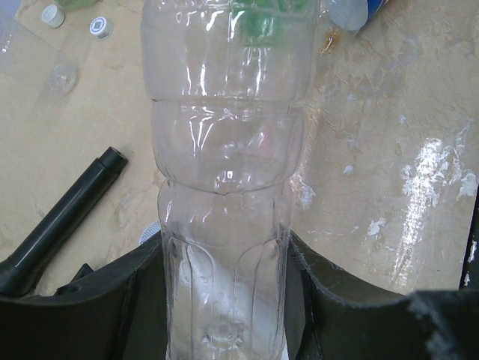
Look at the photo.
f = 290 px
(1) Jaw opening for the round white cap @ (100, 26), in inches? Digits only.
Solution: 1.3
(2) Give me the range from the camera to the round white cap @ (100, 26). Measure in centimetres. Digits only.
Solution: 41.3
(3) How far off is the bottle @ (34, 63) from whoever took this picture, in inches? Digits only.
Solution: 14.8
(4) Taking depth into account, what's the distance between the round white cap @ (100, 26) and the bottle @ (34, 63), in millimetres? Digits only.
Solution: 103
